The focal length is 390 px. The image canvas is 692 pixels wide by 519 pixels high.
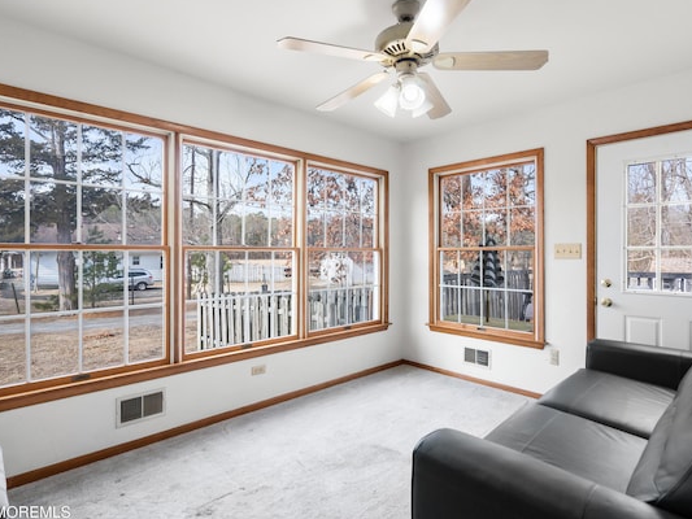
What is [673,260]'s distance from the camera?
2776 millimetres

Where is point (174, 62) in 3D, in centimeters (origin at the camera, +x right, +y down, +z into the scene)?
(-117, -134, 269)

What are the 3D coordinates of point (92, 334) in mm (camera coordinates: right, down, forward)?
(-1643, 486, 2580)

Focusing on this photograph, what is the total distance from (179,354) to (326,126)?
2.41 metres

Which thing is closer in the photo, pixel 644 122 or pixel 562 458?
pixel 562 458

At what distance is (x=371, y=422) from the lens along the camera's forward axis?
9.74ft

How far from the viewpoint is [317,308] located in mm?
3870

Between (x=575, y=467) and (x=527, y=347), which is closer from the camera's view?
(x=575, y=467)

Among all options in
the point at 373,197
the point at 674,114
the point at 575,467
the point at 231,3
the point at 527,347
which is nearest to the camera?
the point at 575,467

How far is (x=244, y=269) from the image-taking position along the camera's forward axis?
3290 millimetres

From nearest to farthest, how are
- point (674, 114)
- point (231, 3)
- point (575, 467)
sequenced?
point (575, 467)
point (231, 3)
point (674, 114)

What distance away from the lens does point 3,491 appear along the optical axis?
1560mm

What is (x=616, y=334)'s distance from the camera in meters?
3.02

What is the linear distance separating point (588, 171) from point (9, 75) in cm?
398

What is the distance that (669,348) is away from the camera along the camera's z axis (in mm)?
2513

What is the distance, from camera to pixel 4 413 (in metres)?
2.18

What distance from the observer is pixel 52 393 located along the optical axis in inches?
91.2

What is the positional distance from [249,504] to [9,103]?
259 cm

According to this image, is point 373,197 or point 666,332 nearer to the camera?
point 666,332

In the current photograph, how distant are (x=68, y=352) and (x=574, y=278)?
3.77 meters

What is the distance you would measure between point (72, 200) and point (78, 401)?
1240 millimetres

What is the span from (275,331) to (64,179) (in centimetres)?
192

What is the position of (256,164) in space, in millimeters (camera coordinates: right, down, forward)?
(-770, -825, 3391)
